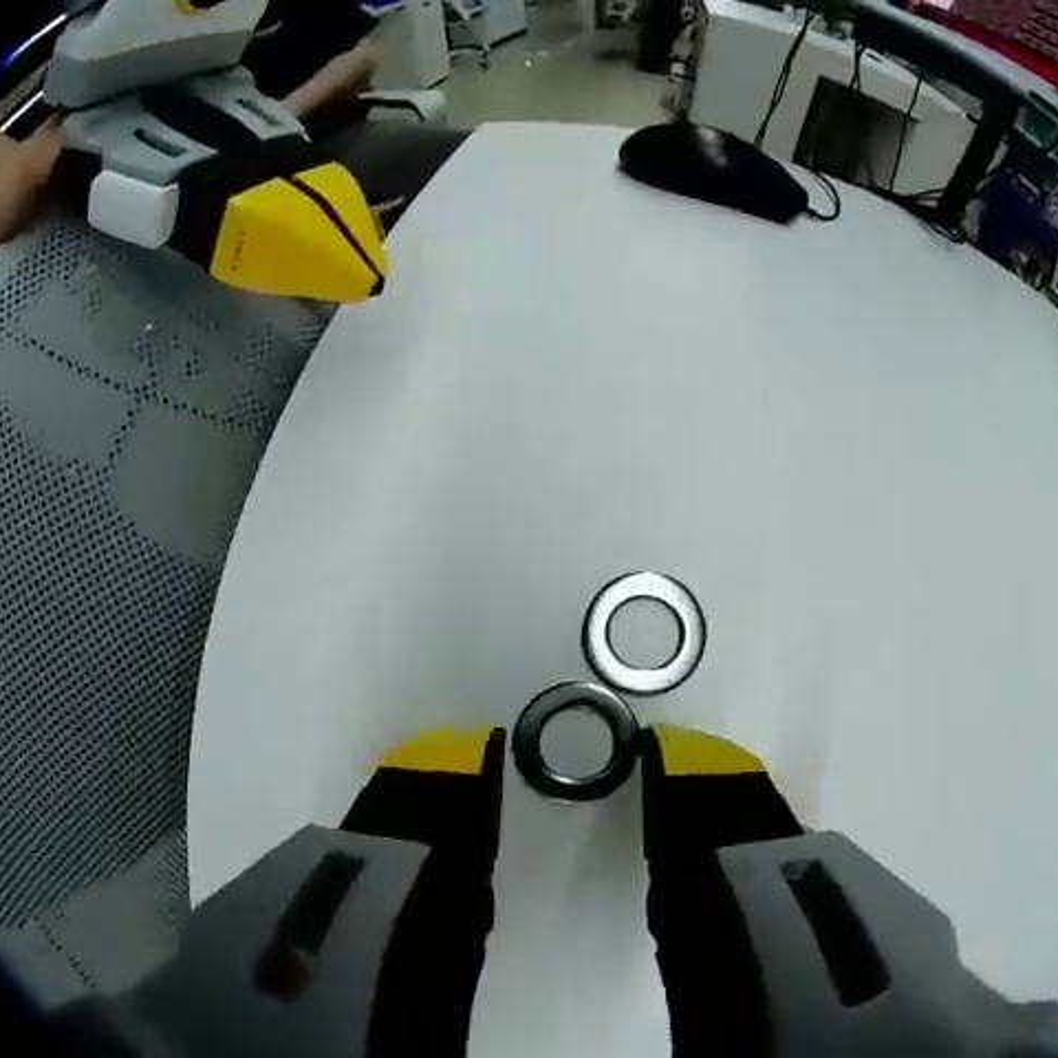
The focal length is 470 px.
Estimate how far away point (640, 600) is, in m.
0.136
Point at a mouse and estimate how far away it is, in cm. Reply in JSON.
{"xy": [688, 159], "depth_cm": 19.3}
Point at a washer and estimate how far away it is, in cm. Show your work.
Position in the image: (664, 589)
Opposite edges: (644, 571), (644, 693)
Span in the image = 693 - 571 = 122 px
Physical span: about 3.6 cm
Distance from the camera = focal length * physical span / span in the image = 470 * 3.6 / 122 = 13.9 cm
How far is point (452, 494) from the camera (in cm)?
14.9
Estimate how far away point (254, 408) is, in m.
0.167
